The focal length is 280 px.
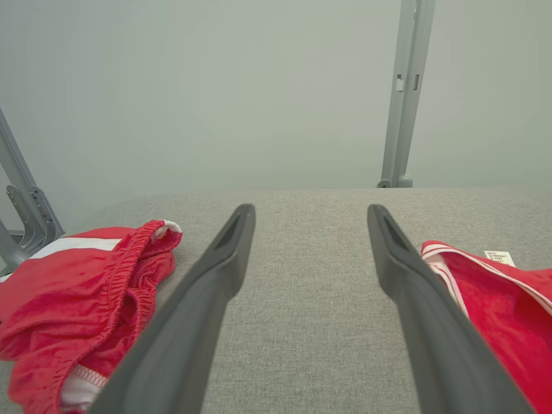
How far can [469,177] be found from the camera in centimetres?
71.7

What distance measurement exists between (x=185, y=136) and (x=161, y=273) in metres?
0.515

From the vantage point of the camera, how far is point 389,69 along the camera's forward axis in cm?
59.4

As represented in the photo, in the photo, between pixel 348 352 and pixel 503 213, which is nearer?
pixel 348 352

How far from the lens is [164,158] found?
29.61 inches

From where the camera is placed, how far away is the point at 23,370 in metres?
0.188

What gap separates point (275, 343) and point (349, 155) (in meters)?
0.571

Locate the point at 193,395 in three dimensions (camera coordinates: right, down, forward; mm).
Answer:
(-18, 41, 63)

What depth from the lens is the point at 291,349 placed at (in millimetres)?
213

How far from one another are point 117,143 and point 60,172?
203mm

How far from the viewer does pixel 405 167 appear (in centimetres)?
71.9

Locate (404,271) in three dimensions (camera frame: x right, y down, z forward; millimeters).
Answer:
(35, 17, 74)

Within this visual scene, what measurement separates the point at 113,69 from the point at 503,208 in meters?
0.800

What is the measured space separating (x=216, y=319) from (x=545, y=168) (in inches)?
38.19

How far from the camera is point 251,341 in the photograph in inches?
8.79

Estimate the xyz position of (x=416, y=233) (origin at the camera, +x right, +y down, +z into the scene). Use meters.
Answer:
(0.161, 0.031, 0.311)

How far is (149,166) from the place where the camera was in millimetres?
766

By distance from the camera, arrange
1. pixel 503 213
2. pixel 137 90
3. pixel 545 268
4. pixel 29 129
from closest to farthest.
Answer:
pixel 545 268 → pixel 503 213 → pixel 137 90 → pixel 29 129

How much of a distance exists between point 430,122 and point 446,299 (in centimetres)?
72.0

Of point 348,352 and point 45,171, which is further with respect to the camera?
point 45,171

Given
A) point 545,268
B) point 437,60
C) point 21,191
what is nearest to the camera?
point 545,268

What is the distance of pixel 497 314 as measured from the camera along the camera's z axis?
18.2 cm

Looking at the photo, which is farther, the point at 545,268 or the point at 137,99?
the point at 137,99
